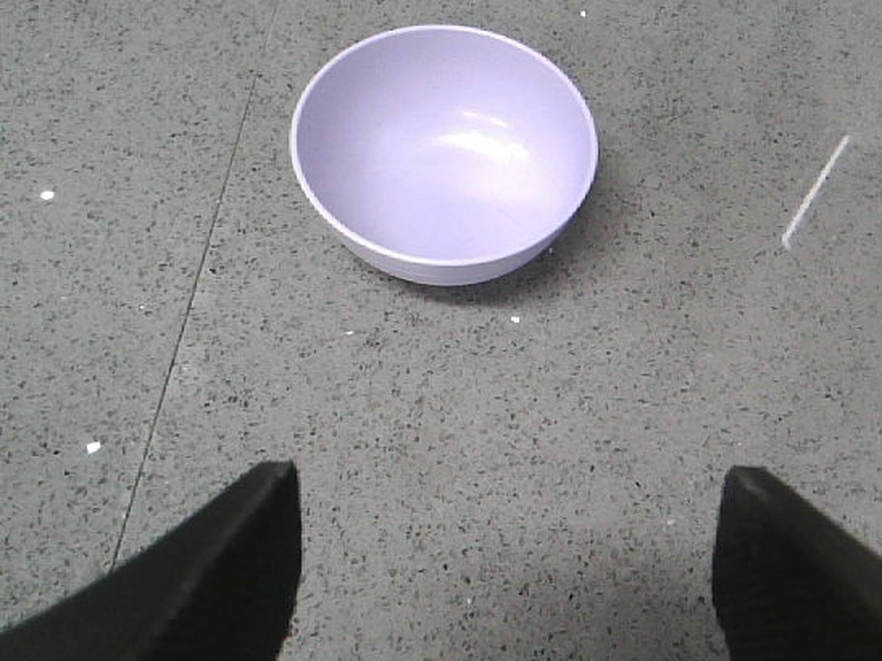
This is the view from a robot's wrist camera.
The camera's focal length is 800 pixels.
Report the depth value at the bowl.
a: 18.4 centimetres b: 39.7 centimetres
=> b
If the end effector should aim straight at the bowl, what in-plane move is needed?
a: right by 3.1 centimetres, up by 1.2 centimetres b: left by 3.1 centimetres, up by 1.2 centimetres
=> b
